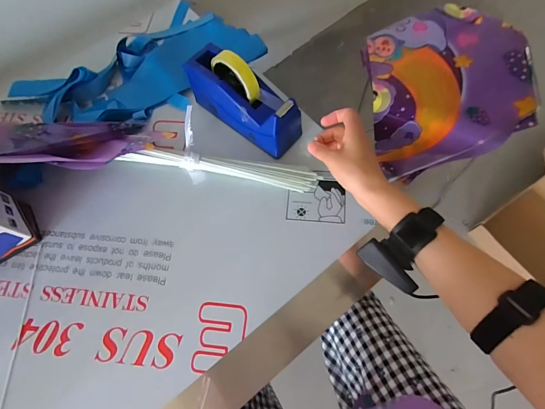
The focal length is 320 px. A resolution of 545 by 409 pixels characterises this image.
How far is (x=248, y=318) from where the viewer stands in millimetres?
453

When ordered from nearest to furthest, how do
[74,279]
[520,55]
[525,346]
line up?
1. [525,346]
2. [74,279]
3. [520,55]

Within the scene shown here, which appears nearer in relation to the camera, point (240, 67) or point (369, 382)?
point (369, 382)

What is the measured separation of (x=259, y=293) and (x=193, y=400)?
0.525 ft

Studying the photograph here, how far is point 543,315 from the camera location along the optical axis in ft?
0.832

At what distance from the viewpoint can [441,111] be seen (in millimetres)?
588

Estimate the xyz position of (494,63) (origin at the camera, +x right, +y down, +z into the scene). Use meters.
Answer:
(0.443, -0.280, 0.636)

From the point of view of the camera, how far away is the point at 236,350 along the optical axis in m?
0.437

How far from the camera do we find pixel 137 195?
1.767 feet

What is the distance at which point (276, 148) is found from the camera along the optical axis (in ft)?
1.693

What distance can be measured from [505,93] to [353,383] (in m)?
0.583

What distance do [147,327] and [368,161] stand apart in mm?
377

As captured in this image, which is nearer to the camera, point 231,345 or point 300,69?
point 231,345

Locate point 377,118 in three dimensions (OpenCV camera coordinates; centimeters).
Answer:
(20.7, -17.0, 63.0)

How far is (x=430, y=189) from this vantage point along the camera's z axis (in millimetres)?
903

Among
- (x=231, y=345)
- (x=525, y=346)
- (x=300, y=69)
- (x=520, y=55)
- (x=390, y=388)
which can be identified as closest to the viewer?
(x=525, y=346)

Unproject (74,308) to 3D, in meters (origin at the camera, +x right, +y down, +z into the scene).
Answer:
(-0.289, 0.151, 0.465)

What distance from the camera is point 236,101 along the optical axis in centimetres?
50.0

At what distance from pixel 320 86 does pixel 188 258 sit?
91.2 centimetres

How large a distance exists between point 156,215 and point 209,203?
8.8 centimetres

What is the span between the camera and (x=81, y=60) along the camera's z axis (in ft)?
2.482

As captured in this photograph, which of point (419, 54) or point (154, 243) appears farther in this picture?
point (419, 54)

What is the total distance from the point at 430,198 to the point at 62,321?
89.4 cm
